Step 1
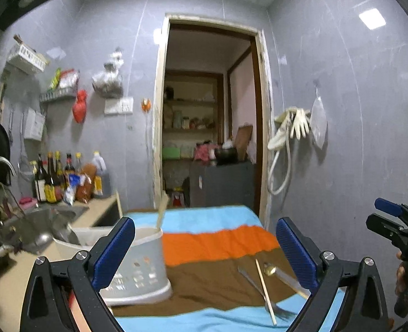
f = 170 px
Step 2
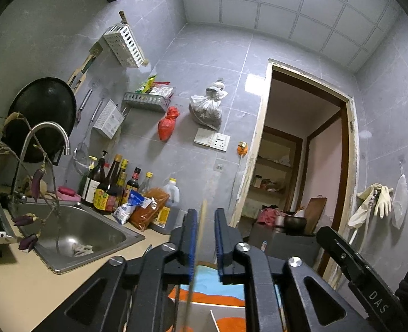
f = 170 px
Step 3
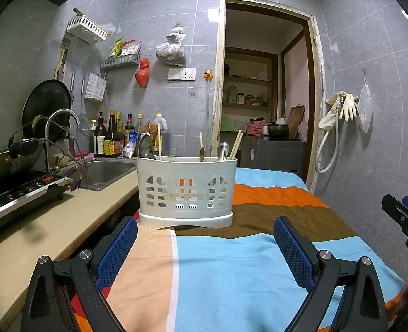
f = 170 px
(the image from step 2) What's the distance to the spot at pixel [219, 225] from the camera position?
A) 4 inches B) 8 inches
A
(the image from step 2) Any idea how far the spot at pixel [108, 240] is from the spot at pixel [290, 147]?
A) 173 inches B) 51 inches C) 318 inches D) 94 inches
D
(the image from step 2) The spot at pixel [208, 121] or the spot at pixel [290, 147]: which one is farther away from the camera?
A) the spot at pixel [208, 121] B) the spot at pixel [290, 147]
B
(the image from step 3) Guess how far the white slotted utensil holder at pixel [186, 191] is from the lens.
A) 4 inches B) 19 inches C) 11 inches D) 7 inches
C
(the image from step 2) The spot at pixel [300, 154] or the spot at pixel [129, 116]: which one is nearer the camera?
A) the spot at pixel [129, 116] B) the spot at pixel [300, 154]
A
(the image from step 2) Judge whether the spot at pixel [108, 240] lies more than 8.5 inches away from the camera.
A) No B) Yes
B
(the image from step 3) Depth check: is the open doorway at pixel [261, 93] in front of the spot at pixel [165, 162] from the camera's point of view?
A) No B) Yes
A
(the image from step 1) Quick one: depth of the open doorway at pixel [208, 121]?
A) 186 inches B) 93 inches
B
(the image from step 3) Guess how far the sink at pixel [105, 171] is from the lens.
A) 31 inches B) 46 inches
A
